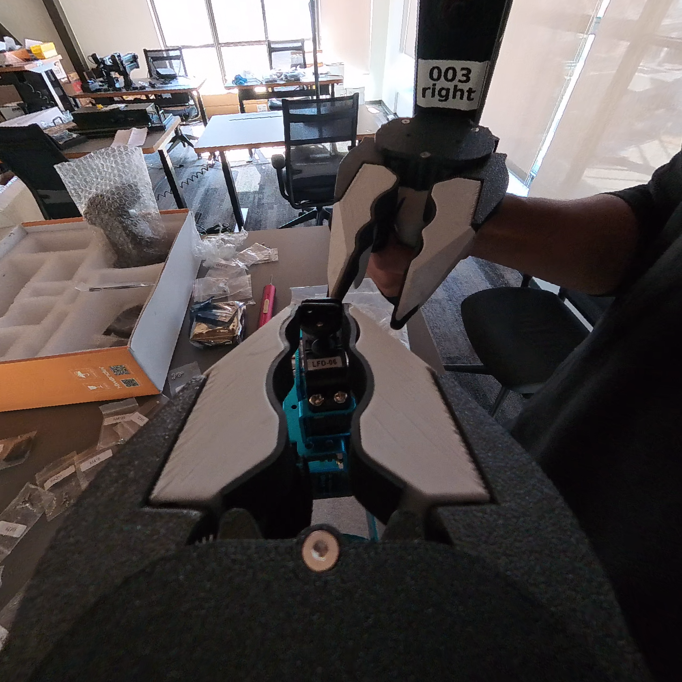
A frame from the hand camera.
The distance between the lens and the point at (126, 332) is 0.42 meters.
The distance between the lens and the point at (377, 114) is 4.95 meters.
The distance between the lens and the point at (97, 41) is 4.47 meters.
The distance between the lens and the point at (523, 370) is 1.19 meters.
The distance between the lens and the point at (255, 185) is 3.40 meters.
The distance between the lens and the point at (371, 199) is 0.18 meters.
